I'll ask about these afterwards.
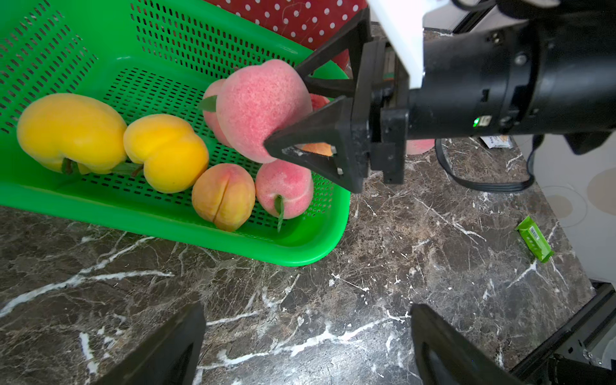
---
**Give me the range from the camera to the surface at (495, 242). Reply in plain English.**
The distance from the camera to the surface at (495, 242) is 43.4 cm.

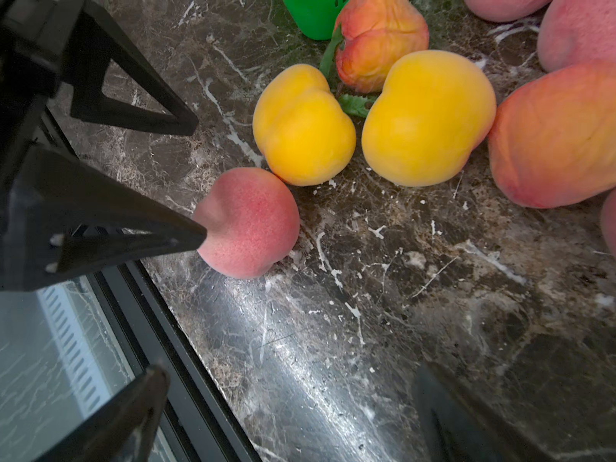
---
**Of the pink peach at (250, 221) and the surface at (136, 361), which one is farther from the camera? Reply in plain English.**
In this photo, of the surface at (136, 361) and the pink peach at (250, 221), the more distant one is the surface at (136, 361).

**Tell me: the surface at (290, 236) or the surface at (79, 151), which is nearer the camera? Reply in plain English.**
Of the surface at (290, 236) and the surface at (79, 151), the one in front from the camera's view is the surface at (290, 236).

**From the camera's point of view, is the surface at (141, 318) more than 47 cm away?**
no

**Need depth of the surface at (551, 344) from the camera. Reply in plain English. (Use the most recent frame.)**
The surface at (551, 344) lies at roughly 17.6 cm from the camera.

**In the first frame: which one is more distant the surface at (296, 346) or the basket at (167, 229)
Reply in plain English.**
Of the surface at (296, 346) and the basket at (167, 229), the one sitting further away is the surface at (296, 346).

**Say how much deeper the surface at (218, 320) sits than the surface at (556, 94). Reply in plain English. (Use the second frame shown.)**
The camera's distance to the surface at (218, 320) is greater than its distance to the surface at (556, 94) by 9.1 cm.

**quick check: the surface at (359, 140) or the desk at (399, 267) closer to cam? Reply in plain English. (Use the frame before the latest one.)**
Out of the surface at (359, 140) and the desk at (399, 267), closest to the camera is the surface at (359, 140).

